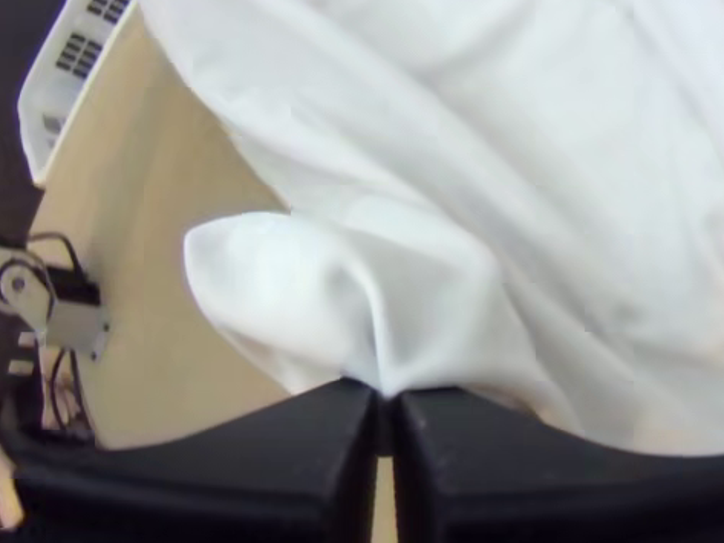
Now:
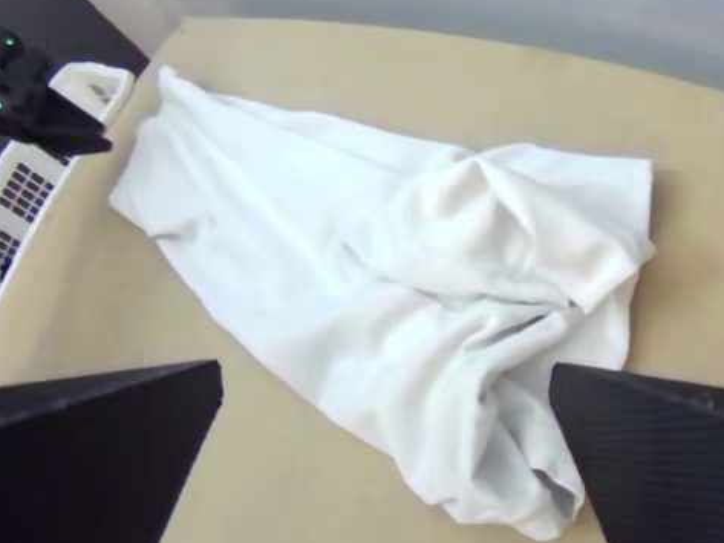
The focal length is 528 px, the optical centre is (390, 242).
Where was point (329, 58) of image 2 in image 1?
out of view
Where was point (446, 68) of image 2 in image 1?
out of view
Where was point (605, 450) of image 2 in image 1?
on the gripper
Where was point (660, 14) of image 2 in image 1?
out of view
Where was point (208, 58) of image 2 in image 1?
out of view
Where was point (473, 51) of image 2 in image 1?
out of view
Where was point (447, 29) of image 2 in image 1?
out of view
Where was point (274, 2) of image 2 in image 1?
out of view
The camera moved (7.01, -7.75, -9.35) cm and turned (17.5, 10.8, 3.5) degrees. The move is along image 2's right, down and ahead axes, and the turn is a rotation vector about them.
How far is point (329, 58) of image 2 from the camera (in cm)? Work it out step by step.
Same point in image 1: out of view, so can't triangulate
Estimated depth ≈ 53.5 cm
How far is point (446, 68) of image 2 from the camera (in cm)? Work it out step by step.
Same point in image 1: out of view, so can't triangulate
Estimated depth ≈ 46.3 cm
